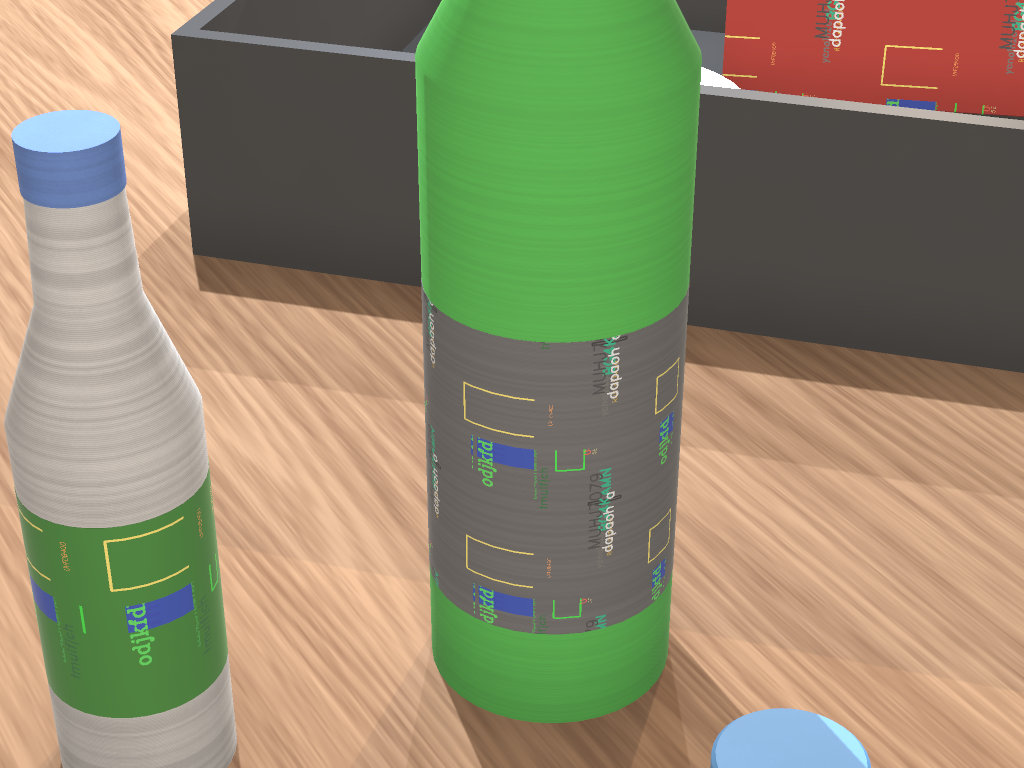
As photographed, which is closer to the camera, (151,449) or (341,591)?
(151,449)

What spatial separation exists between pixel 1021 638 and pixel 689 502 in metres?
0.147

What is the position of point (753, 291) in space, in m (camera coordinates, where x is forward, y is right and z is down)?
(0.871, 0.115, -0.044)

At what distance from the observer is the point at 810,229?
846mm

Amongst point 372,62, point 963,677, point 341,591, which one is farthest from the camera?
point 372,62

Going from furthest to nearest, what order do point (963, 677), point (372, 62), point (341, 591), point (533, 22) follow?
point (372, 62), point (341, 591), point (963, 677), point (533, 22)

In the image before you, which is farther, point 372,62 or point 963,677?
point 372,62

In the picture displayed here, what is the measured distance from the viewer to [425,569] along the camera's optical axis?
0.723 metres

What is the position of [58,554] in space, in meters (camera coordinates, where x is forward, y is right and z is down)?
(0.559, -0.138, 0.052)

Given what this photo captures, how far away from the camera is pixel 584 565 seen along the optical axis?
0.612 metres

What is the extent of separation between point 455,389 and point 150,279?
0.381 metres

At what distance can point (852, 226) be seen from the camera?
2.755 ft

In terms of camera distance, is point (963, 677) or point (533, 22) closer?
point (533, 22)

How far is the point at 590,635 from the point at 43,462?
19.7cm

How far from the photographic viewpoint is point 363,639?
27.02 inches

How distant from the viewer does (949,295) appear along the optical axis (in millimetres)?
843

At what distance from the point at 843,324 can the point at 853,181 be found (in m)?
0.074

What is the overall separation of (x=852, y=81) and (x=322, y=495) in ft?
1.639

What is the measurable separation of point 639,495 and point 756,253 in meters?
0.280

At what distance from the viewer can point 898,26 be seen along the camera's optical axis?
108.5 centimetres

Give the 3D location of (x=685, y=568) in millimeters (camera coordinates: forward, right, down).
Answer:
(724, 68, 73)

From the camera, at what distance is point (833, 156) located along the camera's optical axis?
0.825 m

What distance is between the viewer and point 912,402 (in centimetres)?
83.0
